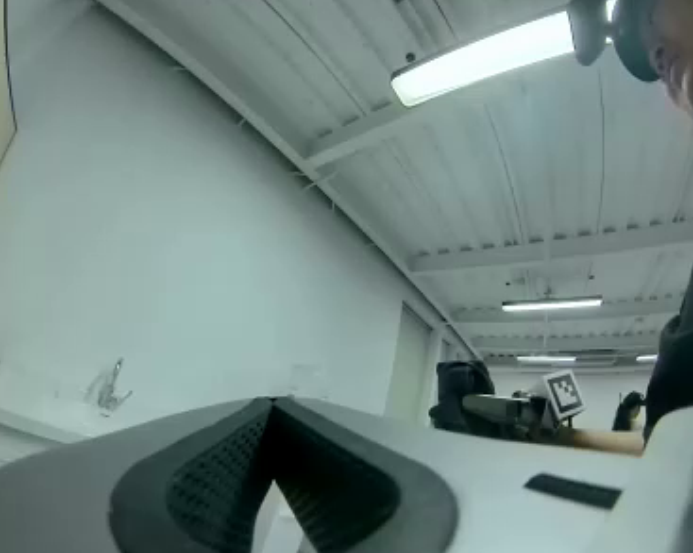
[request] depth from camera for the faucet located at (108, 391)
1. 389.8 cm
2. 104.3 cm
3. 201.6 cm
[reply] 2
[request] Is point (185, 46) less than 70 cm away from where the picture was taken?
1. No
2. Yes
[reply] 1
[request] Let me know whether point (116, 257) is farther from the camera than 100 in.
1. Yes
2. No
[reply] 2
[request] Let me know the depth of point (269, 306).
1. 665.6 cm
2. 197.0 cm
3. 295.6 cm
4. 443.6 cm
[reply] 2
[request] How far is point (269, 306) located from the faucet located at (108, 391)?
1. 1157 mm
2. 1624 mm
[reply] 1
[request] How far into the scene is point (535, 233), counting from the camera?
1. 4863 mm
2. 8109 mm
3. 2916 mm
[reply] 3
